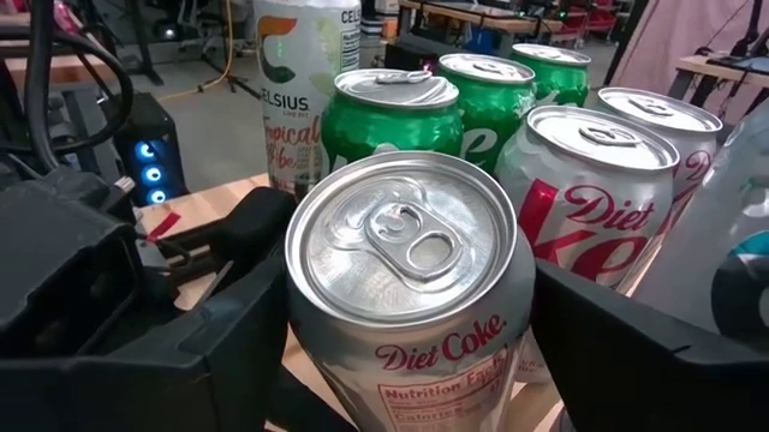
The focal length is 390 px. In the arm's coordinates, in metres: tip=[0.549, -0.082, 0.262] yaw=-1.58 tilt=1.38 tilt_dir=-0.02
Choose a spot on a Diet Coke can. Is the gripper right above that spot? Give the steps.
Diet Coke can: pixel (406, 259)
Going straight down, the gripper lands at: (419, 278)
Error right in the picture ≈ -0.006 m
Error up in the picture ≈ -0.015 m, ignoring height (the point only appears above the landing spot because of the viewpoint)
Picture right, in the arm's axes = (cos(yaw), sin(yaw)) = (cos(-1.58), sin(-1.58)) = (-0.009, -1.000)
Picture up, in the arm's axes = (-sin(yaw), cos(yaw)) = (1.000, -0.009)
Move = error right · picture right + error up · picture up = -0.006 · (-0.009, -1.000) + (-0.015) · (1.000, -0.009) = (-0.015, 0.006) m
Target = tip + move = (0.549, -0.082) + (-0.015, 0.006) = (0.534, -0.076) m
Length of the move = √((-0.015)² + 0.006²) = 0.016 m
Lined up (within 0.02 m)? 0.016 < 0.02, so yes
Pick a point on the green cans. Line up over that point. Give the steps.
Green cans: pixel (391, 108)
Going straight down, the gripper lands at: (419, 278)
Error right in the picture ≈ -0.009 m
Error up in the picture ≈ 0.069 m
Picture right, in the arm's axes = (cos(yaw), sin(yaw)) = (cos(-1.58), sin(-1.58)) = (-0.009, -1.000)
Picture up, in the arm's axes = (-sin(yaw), cos(yaw)) = (1.000, -0.009)
Move = error right · picture right + error up · picture up = -0.009 · (-0.009, -1.000) + 0.069 · (1.000, -0.009) = (0.069, 0.008) m
Target = tip + move = (0.549, -0.082) + (0.069, 0.008) = (0.618, -0.074) m
Length of the move = √(0.069² + 0.008²) = 0.069 m
Lined up already (within 0.02 m)? 0.069 ≥ 0.02, so no
